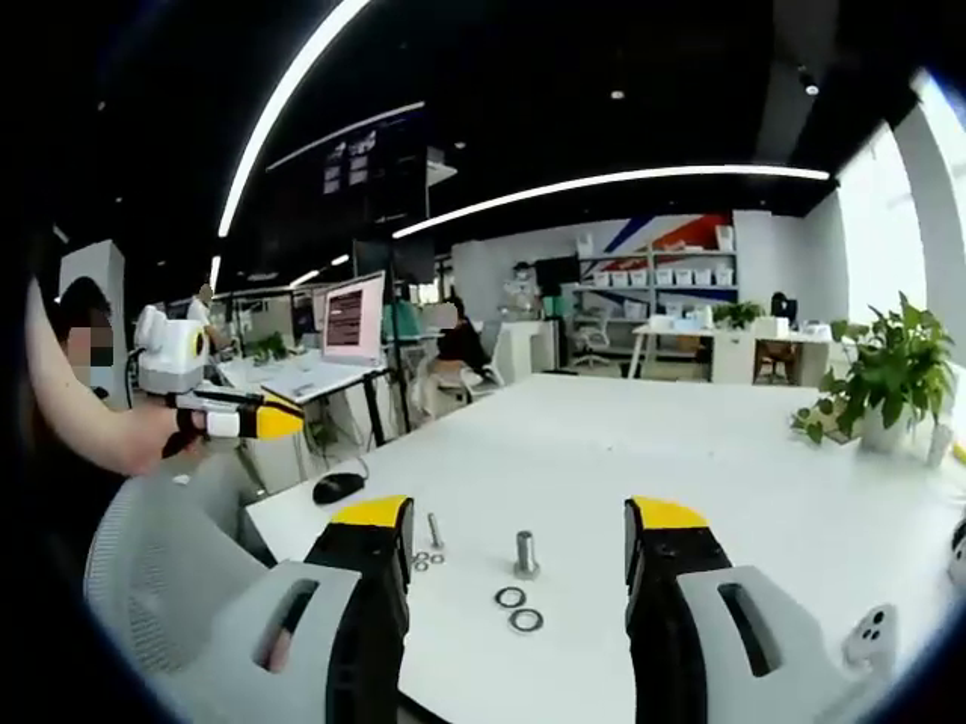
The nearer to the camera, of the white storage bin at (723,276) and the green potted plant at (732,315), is the green potted plant.
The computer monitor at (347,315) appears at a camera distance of 32.9 in.
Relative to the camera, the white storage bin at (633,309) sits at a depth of 195.5 in.
